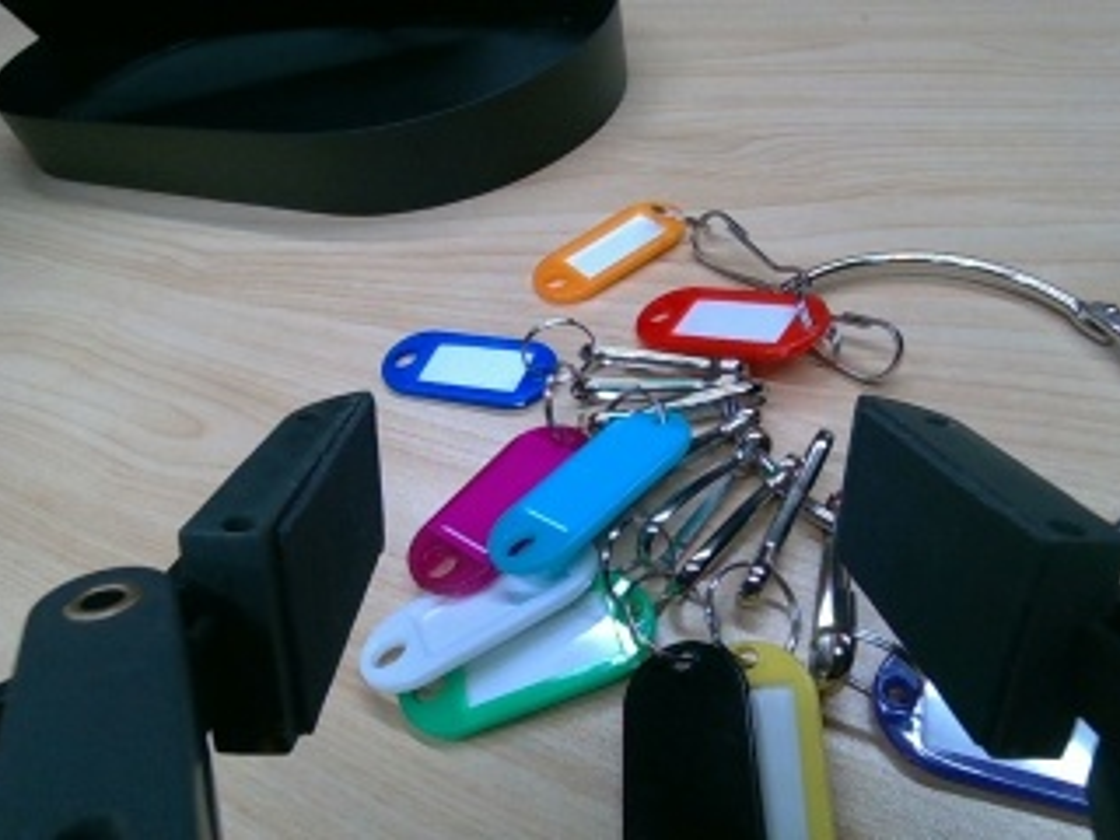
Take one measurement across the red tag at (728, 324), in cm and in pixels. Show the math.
Real span ≈ 4.6 cm
Endpoints: (638, 318), (827, 331)
Span in the image = √((827 - 638)² + (331 - 318)²) = 189 px
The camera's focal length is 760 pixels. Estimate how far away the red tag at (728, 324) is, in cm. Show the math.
Distance from the camera = focal length · real span / span in the image = 760 · 4.6 / 189 = 18.5 cm
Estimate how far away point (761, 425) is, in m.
0.163
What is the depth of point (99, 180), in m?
0.308
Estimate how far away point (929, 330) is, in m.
0.174
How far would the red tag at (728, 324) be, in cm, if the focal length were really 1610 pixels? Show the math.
Distance from the camera = focal length · real span / span in the image = 1610 · 4.6 / 189 = 39.2 cm
